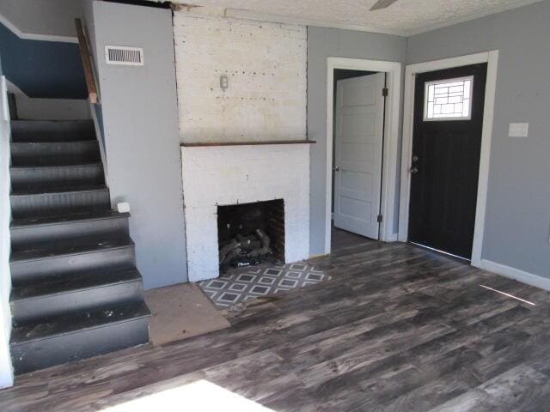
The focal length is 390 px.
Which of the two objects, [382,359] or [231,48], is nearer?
[382,359]

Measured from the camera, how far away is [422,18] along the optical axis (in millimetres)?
3748

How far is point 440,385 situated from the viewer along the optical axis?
214cm

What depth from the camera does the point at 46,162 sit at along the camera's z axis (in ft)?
11.2

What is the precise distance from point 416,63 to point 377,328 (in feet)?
9.96

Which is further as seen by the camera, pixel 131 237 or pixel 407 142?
pixel 407 142

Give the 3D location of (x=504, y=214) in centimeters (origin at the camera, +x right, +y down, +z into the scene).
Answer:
(214, 8, 360)

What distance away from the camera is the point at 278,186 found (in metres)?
3.93

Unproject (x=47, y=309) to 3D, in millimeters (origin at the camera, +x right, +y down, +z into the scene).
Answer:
(-1460, 665, 2477)

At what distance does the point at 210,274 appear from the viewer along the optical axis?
147 inches

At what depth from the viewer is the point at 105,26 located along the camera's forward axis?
3000 mm

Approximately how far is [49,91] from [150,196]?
212 cm

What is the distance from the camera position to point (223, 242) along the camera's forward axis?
409cm

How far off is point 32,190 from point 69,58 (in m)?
1.88

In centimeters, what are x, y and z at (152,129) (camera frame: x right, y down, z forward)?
(-105, -66, 329)

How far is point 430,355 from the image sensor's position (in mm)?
2422

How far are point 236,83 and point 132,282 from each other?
2.01 meters

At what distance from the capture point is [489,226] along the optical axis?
3732mm

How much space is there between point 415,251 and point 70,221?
139 inches

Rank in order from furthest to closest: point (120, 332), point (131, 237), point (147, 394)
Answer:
point (131, 237) > point (120, 332) > point (147, 394)

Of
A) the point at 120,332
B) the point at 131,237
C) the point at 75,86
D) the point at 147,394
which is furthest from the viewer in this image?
the point at 75,86

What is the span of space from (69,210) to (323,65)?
276 centimetres

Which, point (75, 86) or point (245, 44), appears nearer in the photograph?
point (245, 44)
